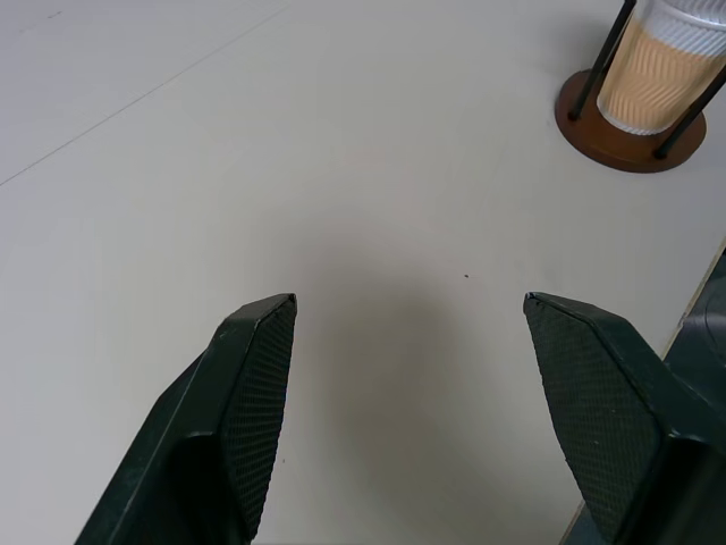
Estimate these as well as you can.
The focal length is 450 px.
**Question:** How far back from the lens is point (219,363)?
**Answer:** 2.7 in

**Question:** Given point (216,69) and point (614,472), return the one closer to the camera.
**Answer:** Point (614,472)

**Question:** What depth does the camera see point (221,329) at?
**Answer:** 3.0 in

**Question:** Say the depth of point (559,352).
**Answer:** 3.4 in

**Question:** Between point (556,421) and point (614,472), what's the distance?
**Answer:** 0.8 in

